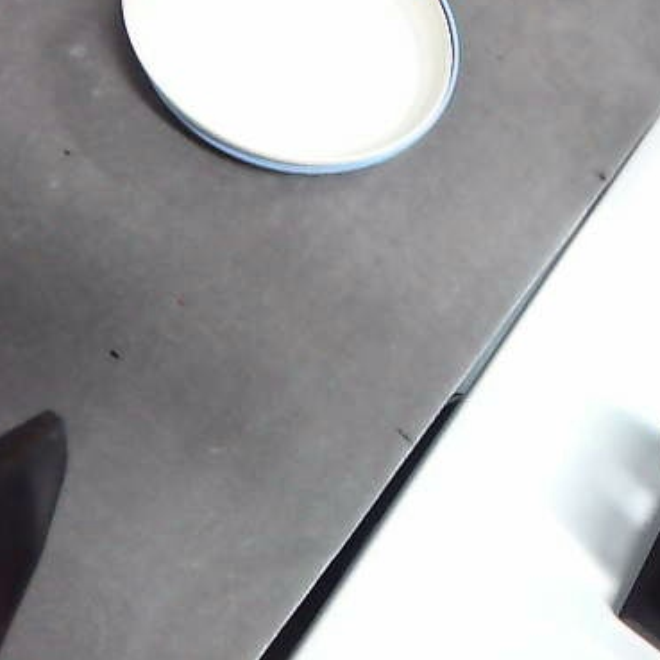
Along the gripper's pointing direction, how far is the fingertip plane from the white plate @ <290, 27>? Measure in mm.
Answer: 430
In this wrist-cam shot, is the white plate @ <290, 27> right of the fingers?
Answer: nope
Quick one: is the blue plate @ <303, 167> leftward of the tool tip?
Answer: yep
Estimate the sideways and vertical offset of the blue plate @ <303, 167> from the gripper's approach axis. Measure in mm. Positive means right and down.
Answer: -40, 58
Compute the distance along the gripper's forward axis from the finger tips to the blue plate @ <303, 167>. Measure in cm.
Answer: 35.3
